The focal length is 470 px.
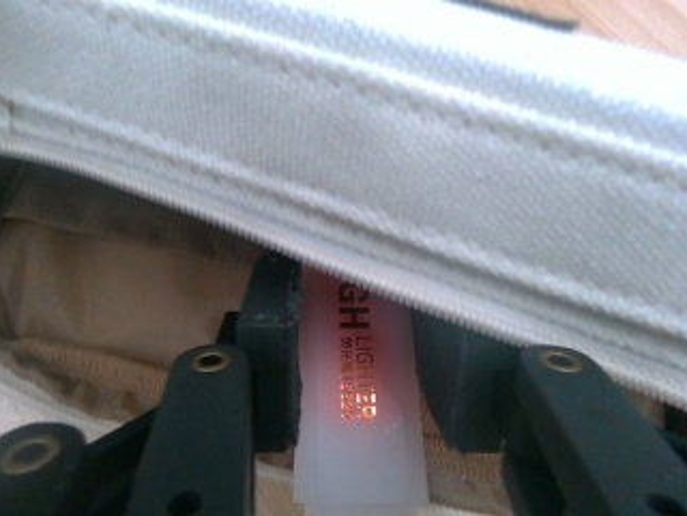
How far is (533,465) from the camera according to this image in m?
0.065

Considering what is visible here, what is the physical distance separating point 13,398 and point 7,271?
0.035 m

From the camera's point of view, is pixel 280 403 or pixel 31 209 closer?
pixel 280 403

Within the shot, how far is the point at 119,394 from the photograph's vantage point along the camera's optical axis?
4.51 inches

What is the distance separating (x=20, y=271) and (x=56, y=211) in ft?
0.063

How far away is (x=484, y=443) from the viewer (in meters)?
0.074

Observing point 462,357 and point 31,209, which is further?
point 31,209

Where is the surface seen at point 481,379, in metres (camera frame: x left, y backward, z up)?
(-0.020, -0.070, -0.018)

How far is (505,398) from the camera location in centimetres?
7.1

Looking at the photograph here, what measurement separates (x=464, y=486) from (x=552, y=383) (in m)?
0.060

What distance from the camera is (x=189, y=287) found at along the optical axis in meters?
0.128

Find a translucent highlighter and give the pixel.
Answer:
[355, 396]

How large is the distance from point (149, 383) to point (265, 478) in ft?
0.125

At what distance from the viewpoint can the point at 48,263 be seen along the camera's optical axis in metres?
0.124

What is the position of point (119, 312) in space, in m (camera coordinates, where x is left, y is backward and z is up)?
(0.061, -0.123, -0.015)

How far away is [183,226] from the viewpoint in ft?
0.430

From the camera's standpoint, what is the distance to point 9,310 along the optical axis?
11.9 centimetres
